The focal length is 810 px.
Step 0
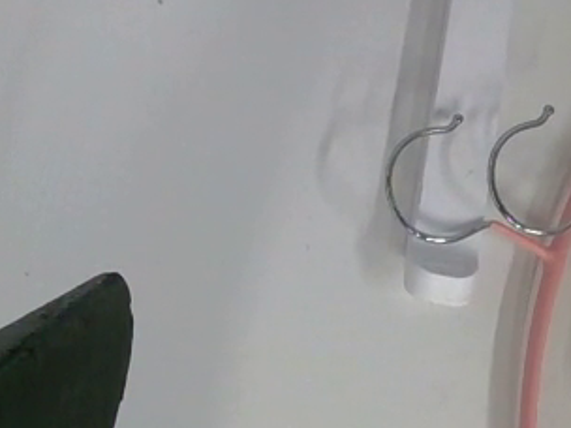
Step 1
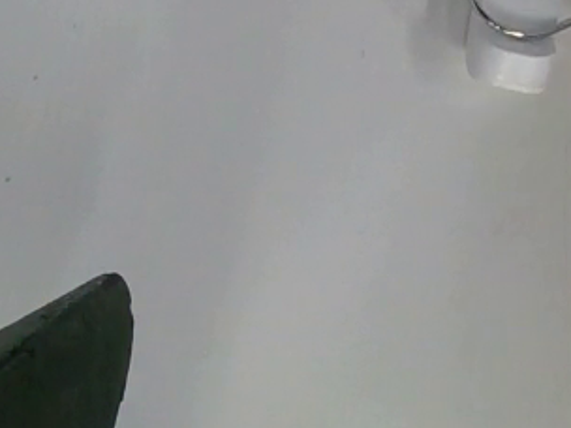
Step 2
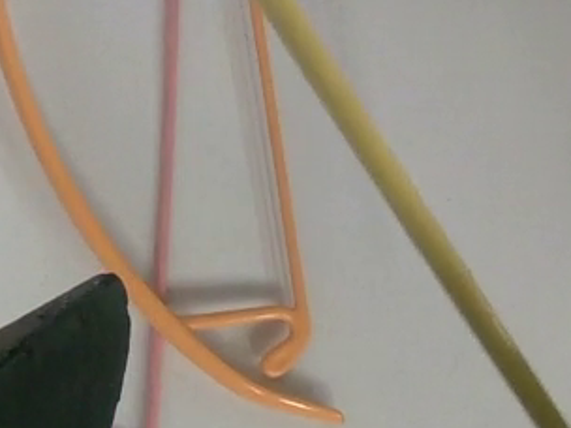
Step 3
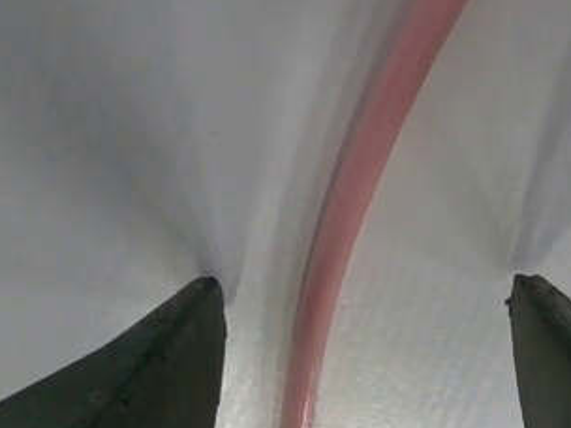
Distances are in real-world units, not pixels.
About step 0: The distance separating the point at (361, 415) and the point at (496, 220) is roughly 10 cm.
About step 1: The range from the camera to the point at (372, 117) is 30 cm.
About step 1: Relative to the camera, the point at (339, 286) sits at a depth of 29 cm.
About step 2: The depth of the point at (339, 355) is 37 cm.
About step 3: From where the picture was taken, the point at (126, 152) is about 14 cm away.
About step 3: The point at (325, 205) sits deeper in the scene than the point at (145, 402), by 5 cm.
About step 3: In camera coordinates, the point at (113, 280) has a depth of 15 cm.
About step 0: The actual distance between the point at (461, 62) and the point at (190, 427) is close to 20 cm.
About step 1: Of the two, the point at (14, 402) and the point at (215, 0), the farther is the point at (215, 0).
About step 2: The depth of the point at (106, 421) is 14 cm.
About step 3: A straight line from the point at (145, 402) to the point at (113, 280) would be 6 cm long.
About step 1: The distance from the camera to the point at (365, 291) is 29 cm.
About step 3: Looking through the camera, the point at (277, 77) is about 14 cm away.
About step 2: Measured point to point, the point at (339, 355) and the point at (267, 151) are 10 cm apart.
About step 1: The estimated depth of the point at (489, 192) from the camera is 29 cm.
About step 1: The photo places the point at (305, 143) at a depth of 30 cm.
